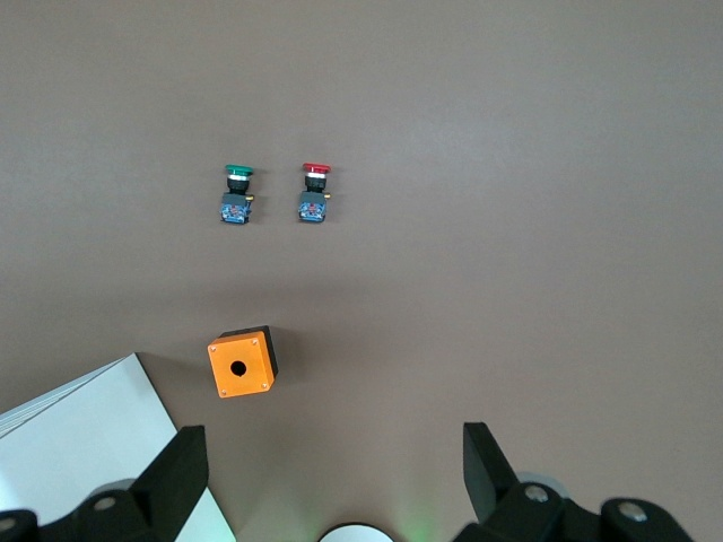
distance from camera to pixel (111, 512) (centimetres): 10
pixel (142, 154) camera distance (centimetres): 61
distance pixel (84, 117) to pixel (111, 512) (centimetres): 67
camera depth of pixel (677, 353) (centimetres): 64
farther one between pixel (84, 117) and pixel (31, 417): pixel (84, 117)
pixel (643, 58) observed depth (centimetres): 58
